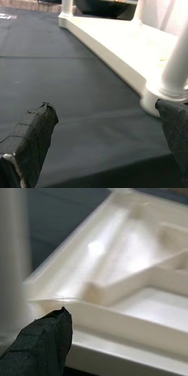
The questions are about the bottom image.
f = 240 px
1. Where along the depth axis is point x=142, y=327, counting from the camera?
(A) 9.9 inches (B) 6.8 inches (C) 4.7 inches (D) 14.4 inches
(B) 6.8 inches
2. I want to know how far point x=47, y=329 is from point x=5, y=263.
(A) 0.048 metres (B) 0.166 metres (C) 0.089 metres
(C) 0.089 metres
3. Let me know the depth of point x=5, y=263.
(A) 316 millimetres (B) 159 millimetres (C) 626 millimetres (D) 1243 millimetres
(B) 159 millimetres
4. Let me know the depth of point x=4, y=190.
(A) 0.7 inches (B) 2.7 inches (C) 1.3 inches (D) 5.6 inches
(D) 5.6 inches
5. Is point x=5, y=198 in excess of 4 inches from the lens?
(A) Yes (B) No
(A) Yes
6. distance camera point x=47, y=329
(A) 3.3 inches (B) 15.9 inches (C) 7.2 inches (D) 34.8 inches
(A) 3.3 inches
